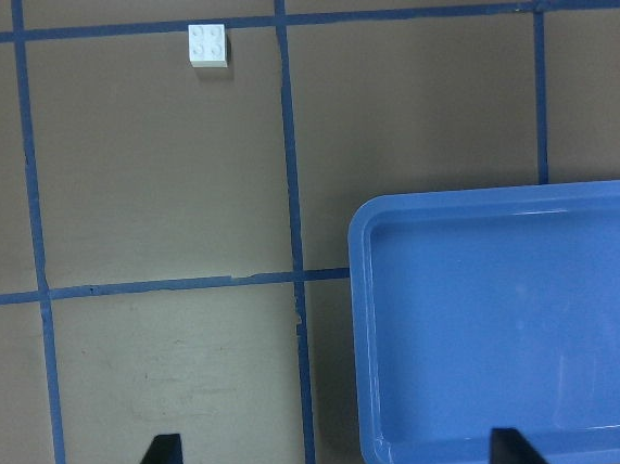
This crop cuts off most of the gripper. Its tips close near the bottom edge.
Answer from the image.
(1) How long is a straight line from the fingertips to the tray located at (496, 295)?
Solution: It measures 37.5 centimetres.
